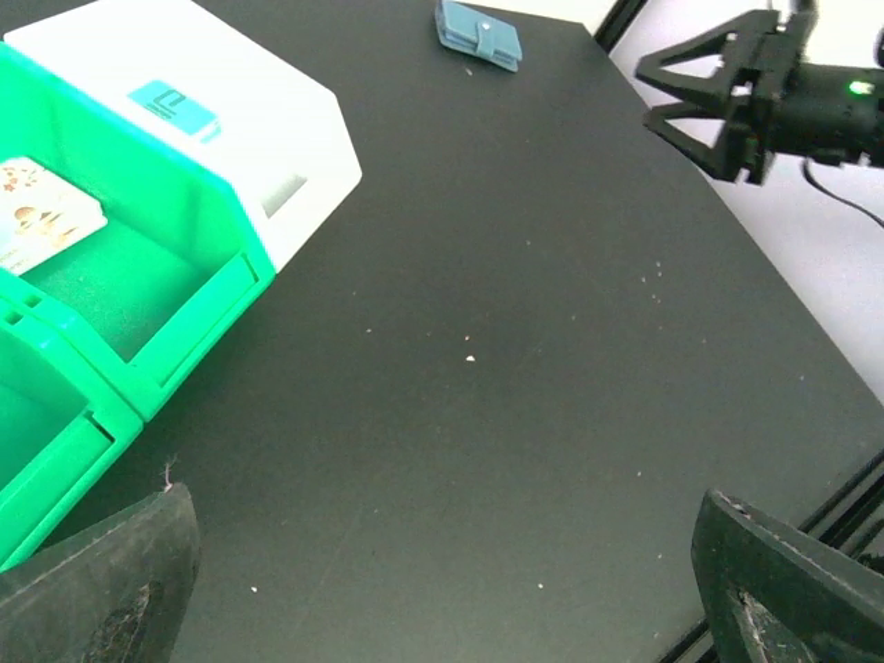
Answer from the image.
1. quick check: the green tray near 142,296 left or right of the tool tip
left
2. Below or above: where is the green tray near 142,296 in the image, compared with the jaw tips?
above
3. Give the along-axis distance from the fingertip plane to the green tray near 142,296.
22.5 centimetres
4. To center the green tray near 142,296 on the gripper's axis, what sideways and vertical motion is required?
18.3 centimetres left, then 4.6 centimetres down
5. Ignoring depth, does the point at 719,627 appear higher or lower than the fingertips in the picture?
lower
